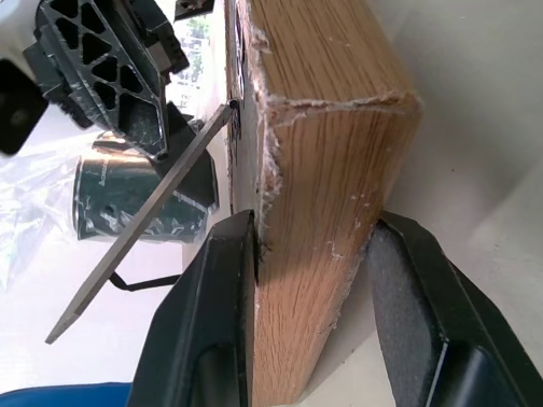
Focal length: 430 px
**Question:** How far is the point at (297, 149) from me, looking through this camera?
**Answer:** Roughly 7.3 centimeters from the viewpoint.

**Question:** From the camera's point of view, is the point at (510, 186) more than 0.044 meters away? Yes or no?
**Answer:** Yes.

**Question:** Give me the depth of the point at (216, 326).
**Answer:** Around 6.4 centimeters.

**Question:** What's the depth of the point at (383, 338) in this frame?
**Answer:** Around 8.9 centimeters.

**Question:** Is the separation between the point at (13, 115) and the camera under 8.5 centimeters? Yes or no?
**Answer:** No.

